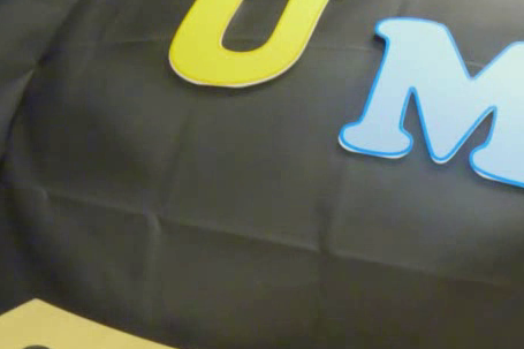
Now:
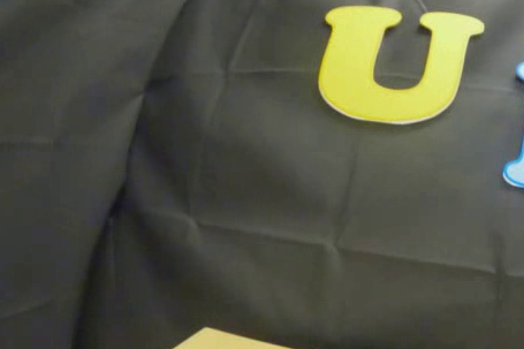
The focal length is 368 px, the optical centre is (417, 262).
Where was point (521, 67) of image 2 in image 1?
[381, 24]
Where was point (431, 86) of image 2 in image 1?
[276, 47]
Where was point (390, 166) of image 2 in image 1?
[217, 131]
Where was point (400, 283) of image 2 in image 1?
[215, 261]
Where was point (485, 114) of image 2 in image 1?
[334, 75]
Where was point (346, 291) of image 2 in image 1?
[164, 268]
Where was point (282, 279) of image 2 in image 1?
[110, 253]
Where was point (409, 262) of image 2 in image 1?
[225, 236]
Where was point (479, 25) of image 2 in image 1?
out of view
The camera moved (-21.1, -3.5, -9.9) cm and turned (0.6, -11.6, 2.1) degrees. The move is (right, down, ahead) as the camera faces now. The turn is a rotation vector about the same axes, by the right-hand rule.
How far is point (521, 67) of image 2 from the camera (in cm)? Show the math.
Same point in image 1: (381, 24)
Lens distortion: too large to triangulate
Estimated depth ≈ 72.1 cm
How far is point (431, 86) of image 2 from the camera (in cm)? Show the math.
Same point in image 1: (276, 47)
Lens distortion: too large to triangulate
Estimated depth ≈ 74.0 cm
